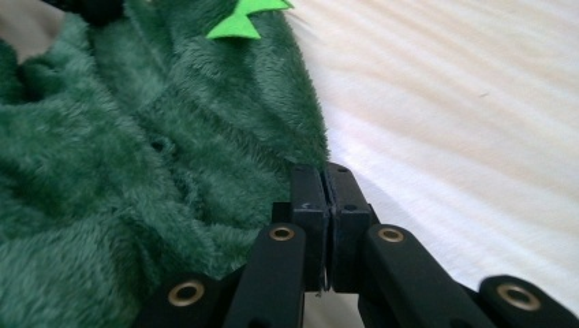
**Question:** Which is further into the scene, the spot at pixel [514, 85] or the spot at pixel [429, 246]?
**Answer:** The spot at pixel [514, 85].

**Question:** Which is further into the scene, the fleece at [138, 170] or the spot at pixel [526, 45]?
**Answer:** The spot at pixel [526, 45].

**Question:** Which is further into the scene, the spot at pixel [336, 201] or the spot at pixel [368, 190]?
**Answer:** The spot at pixel [368, 190].

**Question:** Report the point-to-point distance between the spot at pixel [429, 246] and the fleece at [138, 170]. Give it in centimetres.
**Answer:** 10.3 cm.

